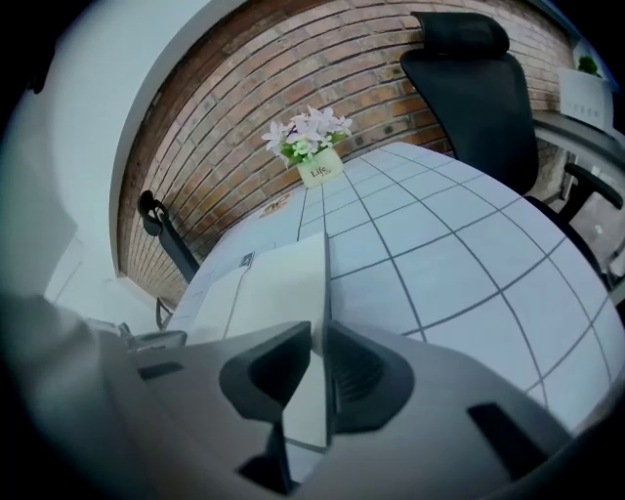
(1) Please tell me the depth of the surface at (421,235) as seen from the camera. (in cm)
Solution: I'd estimate 12.7 centimeters.
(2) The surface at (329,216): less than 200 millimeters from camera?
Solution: No
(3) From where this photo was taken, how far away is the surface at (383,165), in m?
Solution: 0.283 meters, roughly.
